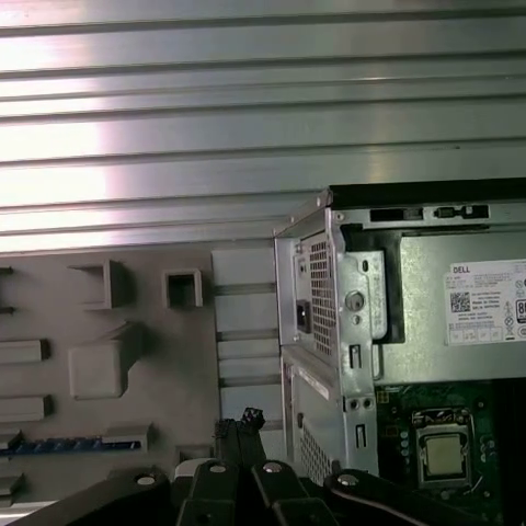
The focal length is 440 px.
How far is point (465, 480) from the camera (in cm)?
35.8
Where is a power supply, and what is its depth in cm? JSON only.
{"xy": [424, 334], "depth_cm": 22.2}
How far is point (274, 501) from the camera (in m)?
0.097
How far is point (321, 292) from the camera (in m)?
0.287
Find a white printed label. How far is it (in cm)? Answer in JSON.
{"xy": [506, 301], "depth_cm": 22.3}
